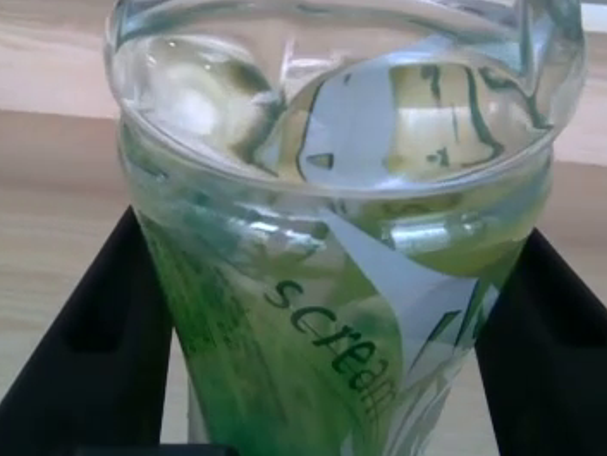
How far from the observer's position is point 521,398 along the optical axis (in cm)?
9.0

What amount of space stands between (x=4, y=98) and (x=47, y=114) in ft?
0.151

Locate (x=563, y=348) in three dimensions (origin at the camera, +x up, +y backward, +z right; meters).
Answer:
(-0.017, -0.084, 0.037)

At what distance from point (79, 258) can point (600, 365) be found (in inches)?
14.88

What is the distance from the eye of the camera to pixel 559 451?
7.6cm

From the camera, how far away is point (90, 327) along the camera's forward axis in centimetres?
8.8

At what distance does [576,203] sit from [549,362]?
45.7cm

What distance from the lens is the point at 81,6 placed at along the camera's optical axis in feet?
1.598

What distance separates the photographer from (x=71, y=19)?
49.7 centimetres

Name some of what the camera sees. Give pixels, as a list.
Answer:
- green-label bottle (349, 238)

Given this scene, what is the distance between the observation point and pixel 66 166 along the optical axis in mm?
490

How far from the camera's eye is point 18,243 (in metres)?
0.407

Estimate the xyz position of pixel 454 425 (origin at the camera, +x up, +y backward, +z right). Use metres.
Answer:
(-0.108, -0.319, 0.082)

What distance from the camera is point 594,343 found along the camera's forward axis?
0.283 feet
